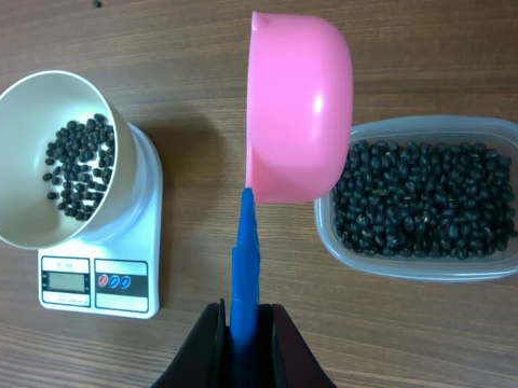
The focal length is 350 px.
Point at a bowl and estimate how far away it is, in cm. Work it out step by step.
Position in the image: (53, 97)
Opposite edges: (21, 79), (76, 235)
Span in the image = sqrt((76 - 21)**2 + (235 - 79)**2) = 165 px
Physical span ~ 16.2 cm
Depth = focal length * physical span / span in the image = 350 * 16.2 / 165 = 34.4 cm
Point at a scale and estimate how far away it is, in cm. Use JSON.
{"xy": [98, 268], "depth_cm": 38.4}
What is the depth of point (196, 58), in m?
0.406
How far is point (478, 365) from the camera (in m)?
0.299
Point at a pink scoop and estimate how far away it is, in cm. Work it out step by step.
Position in the image: (300, 65)
Opposite edges: (247, 107), (352, 109)
Span in the image = sqrt((352 - 247)**2 + (109 - 107)**2) = 105 px
Physical span ~ 3.3 cm
Depth = focal length * physical span / span in the image = 350 * 3.3 / 105 = 11.0 cm
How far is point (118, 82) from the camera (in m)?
0.431
